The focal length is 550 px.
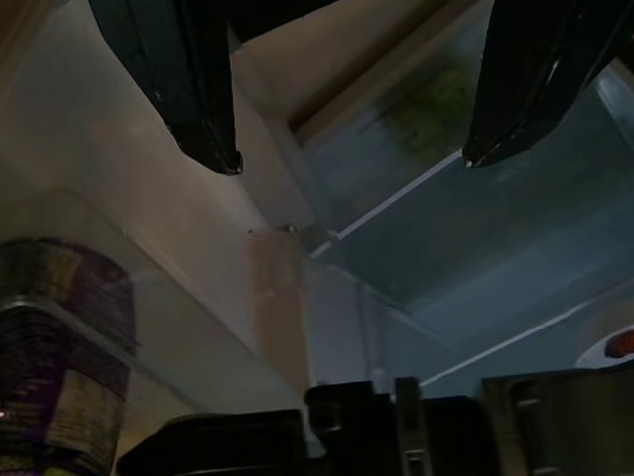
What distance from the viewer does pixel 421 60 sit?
832mm

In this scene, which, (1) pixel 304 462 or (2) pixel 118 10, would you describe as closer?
(2) pixel 118 10

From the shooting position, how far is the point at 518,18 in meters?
0.08

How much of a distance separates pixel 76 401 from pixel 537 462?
0.17 metres

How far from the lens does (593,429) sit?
20.6 centimetres

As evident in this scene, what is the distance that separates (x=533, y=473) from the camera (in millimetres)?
205

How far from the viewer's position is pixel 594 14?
70 mm

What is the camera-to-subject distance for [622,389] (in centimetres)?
21.1

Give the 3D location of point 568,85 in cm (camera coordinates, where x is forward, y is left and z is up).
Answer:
(8.1, -3.7, 2.2)

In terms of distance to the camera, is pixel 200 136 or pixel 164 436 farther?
pixel 164 436

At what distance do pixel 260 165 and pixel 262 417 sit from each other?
423 millimetres

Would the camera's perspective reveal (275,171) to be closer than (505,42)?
No

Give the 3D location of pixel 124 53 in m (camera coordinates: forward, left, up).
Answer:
(0.075, 0.027, 0.026)

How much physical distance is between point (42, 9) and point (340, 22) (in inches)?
23.22

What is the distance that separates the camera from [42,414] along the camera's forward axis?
16.2cm

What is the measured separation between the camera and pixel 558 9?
7.2 cm

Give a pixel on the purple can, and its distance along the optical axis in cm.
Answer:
(0, 398), 15.9 cm
